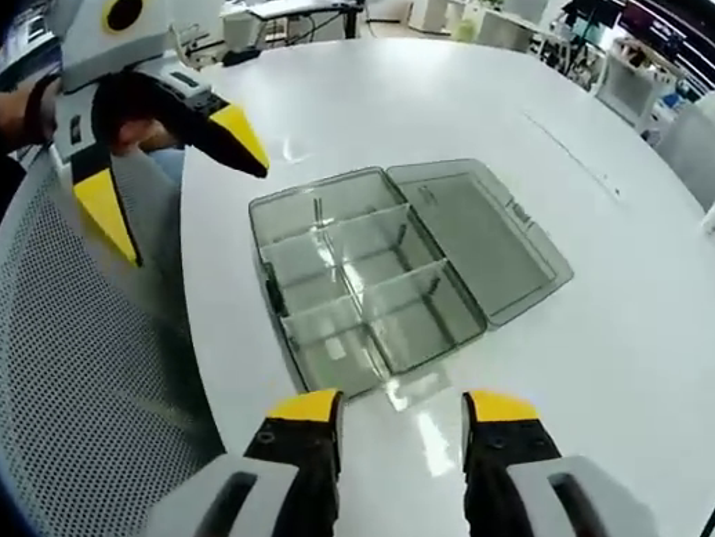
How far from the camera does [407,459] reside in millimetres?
163

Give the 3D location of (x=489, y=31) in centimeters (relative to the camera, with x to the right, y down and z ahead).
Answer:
(160.3, -312.8, 255.5)

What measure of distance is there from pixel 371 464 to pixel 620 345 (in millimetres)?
264

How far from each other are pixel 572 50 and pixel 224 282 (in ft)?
15.23

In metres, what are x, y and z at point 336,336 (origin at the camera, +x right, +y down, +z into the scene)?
(-0.016, 0.050, 0.210)

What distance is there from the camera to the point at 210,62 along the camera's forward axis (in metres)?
2.45

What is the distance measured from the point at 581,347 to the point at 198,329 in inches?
13.13

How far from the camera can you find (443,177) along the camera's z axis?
0.27m

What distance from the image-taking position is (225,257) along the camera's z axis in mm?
243

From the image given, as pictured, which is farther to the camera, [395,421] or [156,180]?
[156,180]

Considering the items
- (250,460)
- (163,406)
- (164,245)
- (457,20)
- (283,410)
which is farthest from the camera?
(457,20)

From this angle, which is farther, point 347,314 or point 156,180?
point 156,180

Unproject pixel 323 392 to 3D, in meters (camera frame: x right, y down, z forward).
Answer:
(-0.014, 0.047, 0.104)

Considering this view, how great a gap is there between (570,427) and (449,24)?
489.6 centimetres

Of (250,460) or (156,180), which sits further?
(156,180)

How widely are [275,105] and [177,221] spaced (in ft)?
0.78

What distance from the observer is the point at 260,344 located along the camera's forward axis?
0.20 m

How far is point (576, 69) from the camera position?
2537 millimetres

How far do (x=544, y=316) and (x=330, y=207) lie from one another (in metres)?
0.22

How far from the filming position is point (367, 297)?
0.608 ft

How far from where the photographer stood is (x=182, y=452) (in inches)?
5.96

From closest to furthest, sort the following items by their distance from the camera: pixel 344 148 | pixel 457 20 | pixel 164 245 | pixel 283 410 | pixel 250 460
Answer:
pixel 250 460 → pixel 283 410 → pixel 164 245 → pixel 344 148 → pixel 457 20

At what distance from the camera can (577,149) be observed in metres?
0.39
